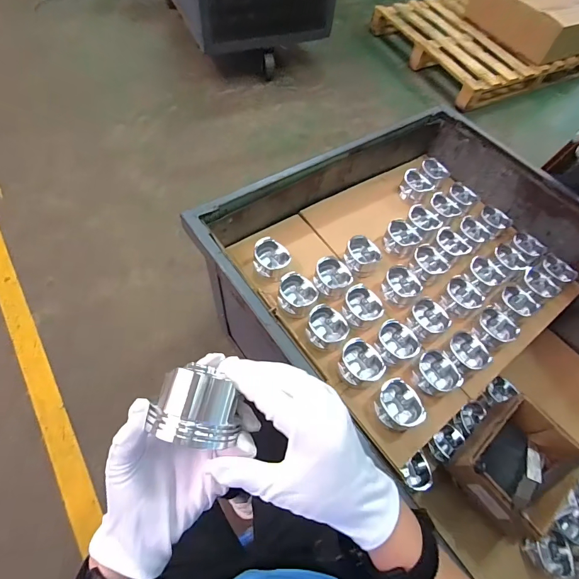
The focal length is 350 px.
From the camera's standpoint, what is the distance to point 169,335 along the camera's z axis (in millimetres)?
1295

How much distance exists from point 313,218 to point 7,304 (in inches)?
45.53

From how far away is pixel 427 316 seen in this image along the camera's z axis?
68.8cm

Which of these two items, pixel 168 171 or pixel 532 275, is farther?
pixel 168 171

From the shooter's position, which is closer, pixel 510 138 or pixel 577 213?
pixel 577 213

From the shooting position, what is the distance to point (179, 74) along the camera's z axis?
197.7cm

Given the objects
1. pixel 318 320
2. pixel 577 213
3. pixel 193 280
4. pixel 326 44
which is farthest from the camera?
pixel 326 44

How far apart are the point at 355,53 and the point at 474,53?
67.6 centimetres

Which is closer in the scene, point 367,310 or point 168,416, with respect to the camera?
point 168,416

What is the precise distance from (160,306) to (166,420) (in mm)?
1166

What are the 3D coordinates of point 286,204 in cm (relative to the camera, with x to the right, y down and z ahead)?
(-0.8, -19.0, 78.4)

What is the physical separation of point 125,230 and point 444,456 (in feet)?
4.420

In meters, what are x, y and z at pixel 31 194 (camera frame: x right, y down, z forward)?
(-1.086, -0.398, 1.475)

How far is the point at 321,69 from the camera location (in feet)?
6.561

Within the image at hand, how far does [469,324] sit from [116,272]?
1.220 meters

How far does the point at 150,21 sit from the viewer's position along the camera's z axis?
6.989ft

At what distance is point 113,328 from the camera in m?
1.276

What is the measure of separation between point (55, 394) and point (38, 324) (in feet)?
0.874

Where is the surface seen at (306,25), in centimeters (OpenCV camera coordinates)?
(9.1, -138.4, 184.0)

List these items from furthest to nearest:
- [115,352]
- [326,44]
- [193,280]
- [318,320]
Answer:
[326,44] → [193,280] → [115,352] → [318,320]

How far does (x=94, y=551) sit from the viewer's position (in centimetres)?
28.4

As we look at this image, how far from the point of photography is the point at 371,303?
0.667 m

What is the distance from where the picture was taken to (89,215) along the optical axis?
1.448 meters
